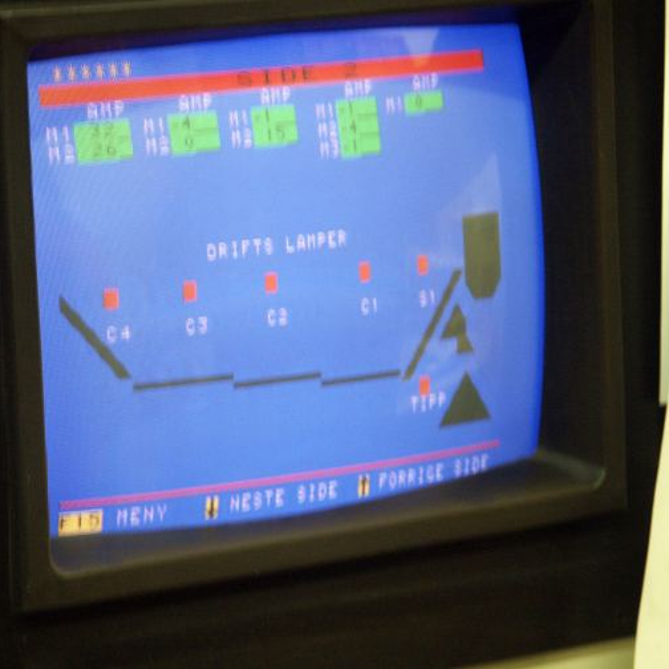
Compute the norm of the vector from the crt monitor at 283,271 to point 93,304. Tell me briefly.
A straight line from the crt monitor at 283,271 to point 93,304 would be 100 mm long.

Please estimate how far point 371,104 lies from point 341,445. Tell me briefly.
A straight line from point 371,104 to point 341,445 would be 178 mm long.

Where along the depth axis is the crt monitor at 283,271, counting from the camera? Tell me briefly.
Seen from the camera, the crt monitor at 283,271 lies at a depth of 1006 mm.

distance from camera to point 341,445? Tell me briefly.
The distance from the camera to point 341,445 is 1032 mm.

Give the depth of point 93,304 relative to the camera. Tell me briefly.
The range from the camera to point 93,304 is 974 mm.

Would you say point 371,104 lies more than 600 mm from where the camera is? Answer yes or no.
yes

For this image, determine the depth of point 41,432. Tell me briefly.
Looking through the camera, point 41,432 is about 958 mm away.

